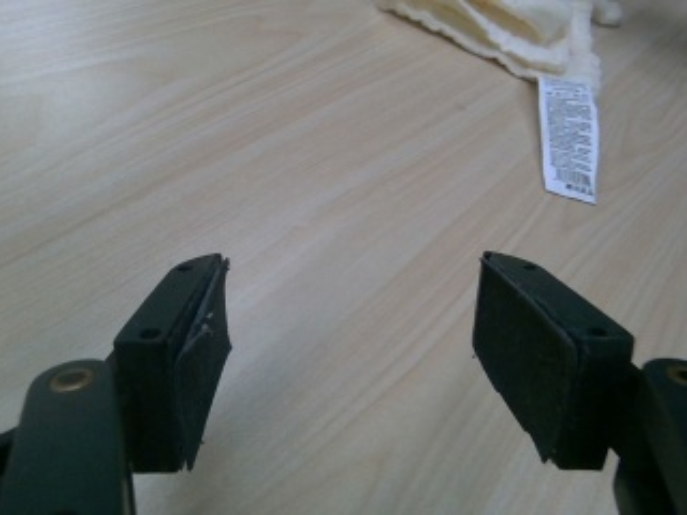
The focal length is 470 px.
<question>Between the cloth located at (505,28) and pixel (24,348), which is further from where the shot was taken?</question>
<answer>cloth located at (505,28)</answer>
